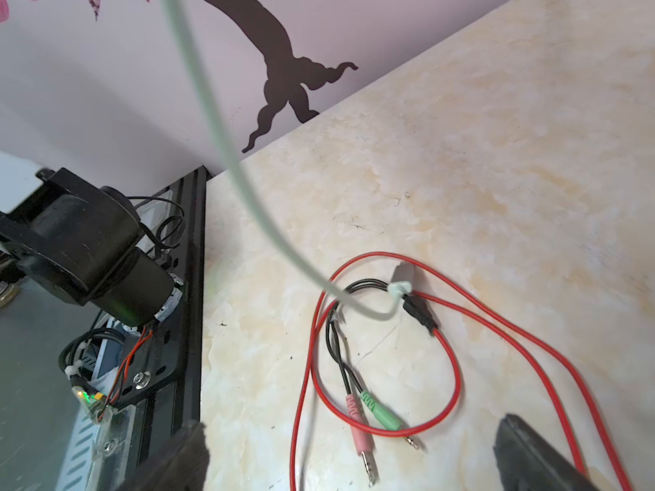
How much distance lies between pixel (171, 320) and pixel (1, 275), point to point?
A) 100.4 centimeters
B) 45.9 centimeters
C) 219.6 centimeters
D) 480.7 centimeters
B
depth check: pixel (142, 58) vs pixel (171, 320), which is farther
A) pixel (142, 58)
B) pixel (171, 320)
A
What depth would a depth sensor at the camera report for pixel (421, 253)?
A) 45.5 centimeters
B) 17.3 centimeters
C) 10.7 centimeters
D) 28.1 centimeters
D
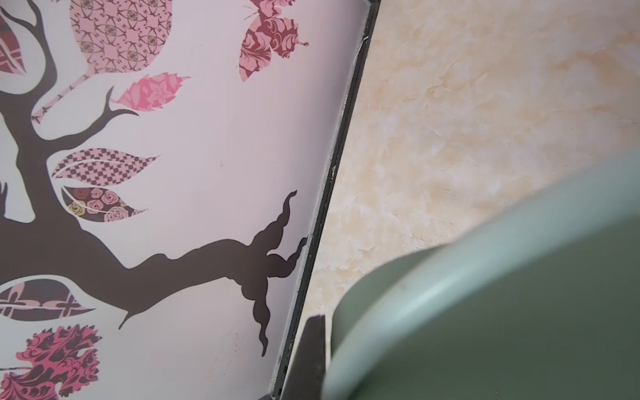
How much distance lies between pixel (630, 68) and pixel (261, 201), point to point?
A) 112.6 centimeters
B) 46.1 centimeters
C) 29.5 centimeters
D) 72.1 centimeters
B
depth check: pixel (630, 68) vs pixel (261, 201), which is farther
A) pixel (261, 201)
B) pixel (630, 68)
A
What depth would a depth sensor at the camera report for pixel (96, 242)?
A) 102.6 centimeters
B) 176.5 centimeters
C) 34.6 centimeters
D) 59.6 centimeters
C
